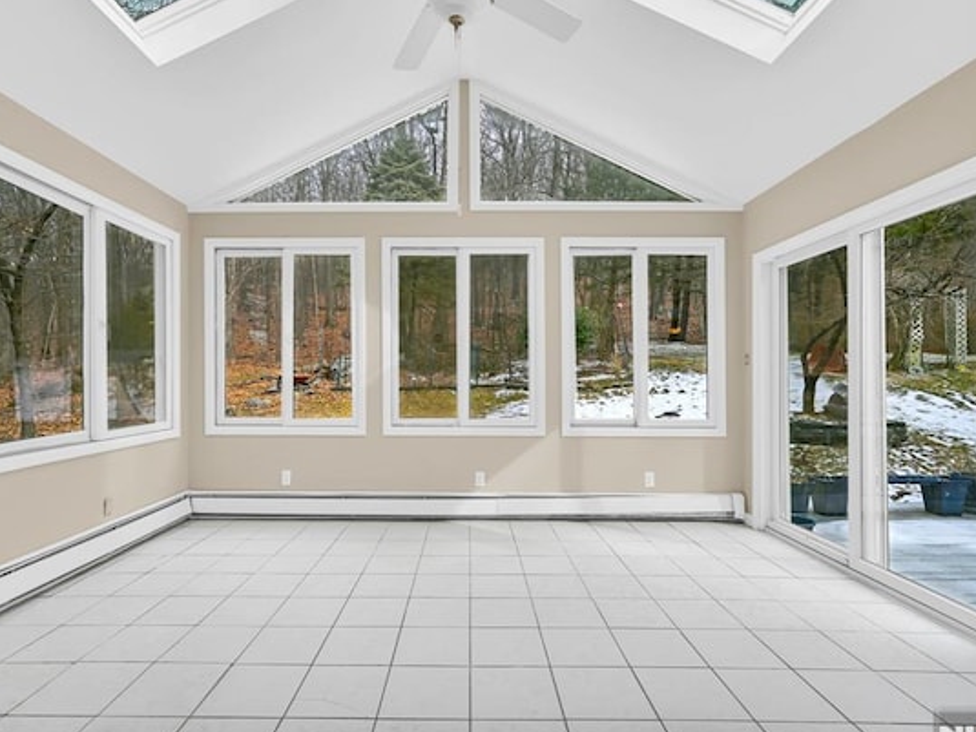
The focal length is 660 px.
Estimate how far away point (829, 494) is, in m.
4.37
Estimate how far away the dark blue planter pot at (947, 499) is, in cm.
328.4
